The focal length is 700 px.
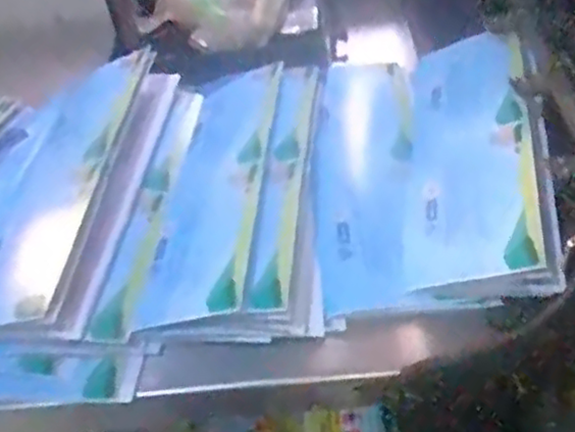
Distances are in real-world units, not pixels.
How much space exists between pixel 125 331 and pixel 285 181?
178 mm

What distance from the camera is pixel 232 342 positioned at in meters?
0.531

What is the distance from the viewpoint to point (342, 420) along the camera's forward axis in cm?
112.6

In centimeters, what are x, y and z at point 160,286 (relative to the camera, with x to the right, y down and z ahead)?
(-9.3, 5.1, 52.1)

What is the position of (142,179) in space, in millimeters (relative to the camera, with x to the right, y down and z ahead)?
(-127, -32, 625)

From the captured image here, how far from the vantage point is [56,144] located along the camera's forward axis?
0.669 meters

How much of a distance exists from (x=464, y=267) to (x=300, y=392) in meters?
0.681

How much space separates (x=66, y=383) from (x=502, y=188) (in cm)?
36.4

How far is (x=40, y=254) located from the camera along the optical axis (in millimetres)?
605

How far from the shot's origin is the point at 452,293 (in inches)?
20.29

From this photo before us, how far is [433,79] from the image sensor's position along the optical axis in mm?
694

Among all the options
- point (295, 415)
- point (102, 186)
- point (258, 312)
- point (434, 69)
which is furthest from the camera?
point (295, 415)

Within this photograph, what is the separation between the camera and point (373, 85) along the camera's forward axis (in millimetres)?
708

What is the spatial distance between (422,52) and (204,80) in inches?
9.55

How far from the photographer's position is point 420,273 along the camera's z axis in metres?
0.533

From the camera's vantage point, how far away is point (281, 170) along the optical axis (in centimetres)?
60.6

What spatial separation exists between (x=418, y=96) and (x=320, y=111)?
98mm

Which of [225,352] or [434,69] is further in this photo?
[434,69]

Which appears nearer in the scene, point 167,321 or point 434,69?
point 167,321

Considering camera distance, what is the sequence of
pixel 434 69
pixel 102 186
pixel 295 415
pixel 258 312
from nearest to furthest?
pixel 258 312 < pixel 102 186 < pixel 434 69 < pixel 295 415

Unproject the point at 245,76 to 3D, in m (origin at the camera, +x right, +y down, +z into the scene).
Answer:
(-0.043, -0.144, 0.725)

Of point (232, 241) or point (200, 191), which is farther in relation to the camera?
point (200, 191)

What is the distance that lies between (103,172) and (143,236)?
6.5cm
